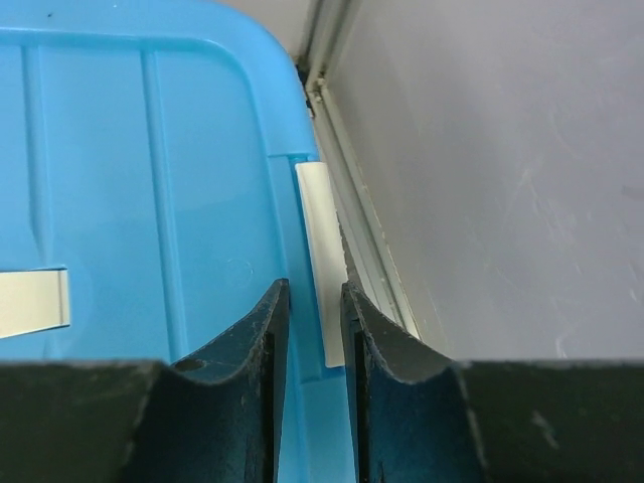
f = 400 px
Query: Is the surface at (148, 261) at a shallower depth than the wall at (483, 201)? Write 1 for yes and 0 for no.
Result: 1
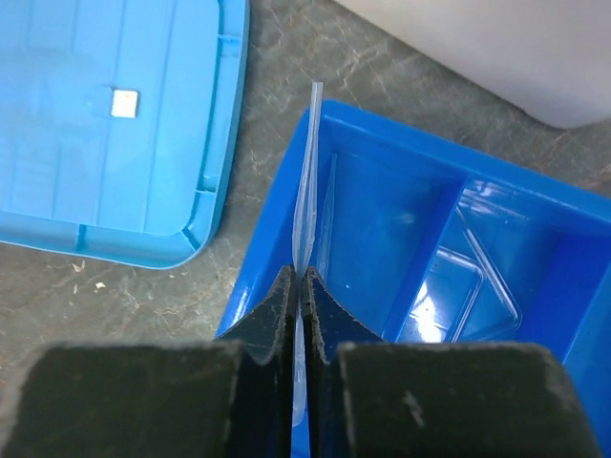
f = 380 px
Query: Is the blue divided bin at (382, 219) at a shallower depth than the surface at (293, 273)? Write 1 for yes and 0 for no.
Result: 0
